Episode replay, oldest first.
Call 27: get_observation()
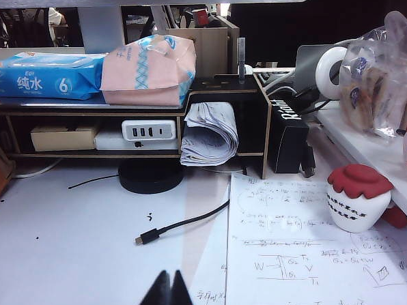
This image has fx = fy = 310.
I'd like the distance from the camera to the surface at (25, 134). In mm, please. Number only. 486
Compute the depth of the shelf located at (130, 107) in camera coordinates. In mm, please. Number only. 435
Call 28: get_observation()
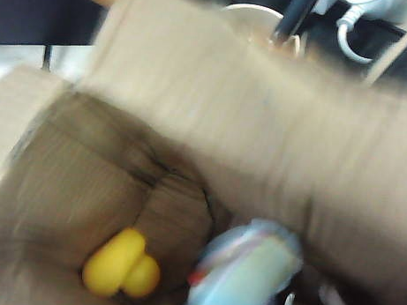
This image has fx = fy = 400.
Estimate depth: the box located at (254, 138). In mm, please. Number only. 159
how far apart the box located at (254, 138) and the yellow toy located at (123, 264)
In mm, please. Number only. 127
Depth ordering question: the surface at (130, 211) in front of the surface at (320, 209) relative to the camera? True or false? False
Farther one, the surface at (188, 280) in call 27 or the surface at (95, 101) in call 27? surface at (95, 101) in call 27
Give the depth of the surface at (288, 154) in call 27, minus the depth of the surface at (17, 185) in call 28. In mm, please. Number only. 293
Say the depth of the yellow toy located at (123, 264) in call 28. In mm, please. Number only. 238
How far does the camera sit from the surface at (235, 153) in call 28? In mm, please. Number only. 161
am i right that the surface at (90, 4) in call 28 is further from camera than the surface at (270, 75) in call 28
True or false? True
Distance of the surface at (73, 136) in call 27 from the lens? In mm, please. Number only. 468
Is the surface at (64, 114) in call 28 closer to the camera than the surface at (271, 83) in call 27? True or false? True
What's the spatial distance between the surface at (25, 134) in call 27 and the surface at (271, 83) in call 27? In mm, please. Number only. 497
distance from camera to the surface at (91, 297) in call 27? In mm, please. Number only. 289
